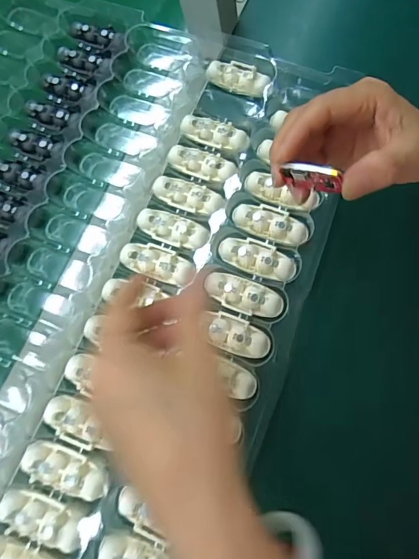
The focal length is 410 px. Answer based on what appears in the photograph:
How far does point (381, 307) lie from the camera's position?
1.011 feet

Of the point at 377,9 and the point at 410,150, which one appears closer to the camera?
the point at 410,150

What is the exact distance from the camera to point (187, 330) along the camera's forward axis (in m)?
0.282

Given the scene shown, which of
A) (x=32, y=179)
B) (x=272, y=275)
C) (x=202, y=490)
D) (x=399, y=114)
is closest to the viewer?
(x=202, y=490)

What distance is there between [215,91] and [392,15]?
0.227m

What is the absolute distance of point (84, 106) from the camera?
1.240ft

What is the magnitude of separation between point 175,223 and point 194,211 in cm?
1.9

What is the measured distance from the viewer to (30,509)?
0.341m

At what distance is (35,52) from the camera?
1.274ft

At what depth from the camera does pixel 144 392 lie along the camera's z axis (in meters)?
0.205

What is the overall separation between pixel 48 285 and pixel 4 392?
0.085m

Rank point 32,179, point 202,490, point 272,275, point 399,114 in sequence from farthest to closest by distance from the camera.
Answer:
1. point 32,179
2. point 272,275
3. point 399,114
4. point 202,490

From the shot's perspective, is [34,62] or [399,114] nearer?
[399,114]

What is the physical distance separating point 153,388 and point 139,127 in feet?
0.847

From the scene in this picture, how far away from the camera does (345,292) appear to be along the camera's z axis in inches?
12.39

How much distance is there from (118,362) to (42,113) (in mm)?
284

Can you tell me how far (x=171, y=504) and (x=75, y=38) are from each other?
407mm

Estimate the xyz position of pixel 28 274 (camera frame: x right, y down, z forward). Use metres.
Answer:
(-0.146, -0.011, 0.371)

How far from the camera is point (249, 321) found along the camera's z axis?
331 millimetres

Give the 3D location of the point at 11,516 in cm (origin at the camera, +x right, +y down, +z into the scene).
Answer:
(-12.8, 15.2, 33.9)

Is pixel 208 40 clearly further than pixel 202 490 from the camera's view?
Yes

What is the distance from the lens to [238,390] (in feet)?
1.072

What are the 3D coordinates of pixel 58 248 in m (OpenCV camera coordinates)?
(-0.123, -0.032, 0.367)
